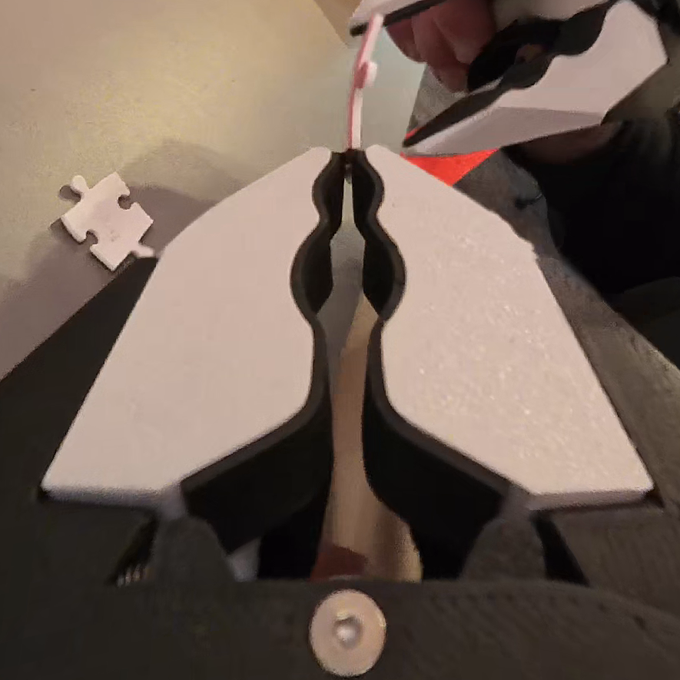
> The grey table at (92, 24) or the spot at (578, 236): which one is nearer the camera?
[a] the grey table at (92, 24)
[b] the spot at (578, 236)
a
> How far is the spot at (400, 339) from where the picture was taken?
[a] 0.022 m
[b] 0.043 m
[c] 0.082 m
c
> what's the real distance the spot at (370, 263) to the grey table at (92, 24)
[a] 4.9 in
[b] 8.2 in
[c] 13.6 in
b
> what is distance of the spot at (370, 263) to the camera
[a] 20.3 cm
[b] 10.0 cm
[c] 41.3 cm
b
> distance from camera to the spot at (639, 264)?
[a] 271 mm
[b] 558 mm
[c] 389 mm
c
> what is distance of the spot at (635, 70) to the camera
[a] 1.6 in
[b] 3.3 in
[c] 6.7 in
c
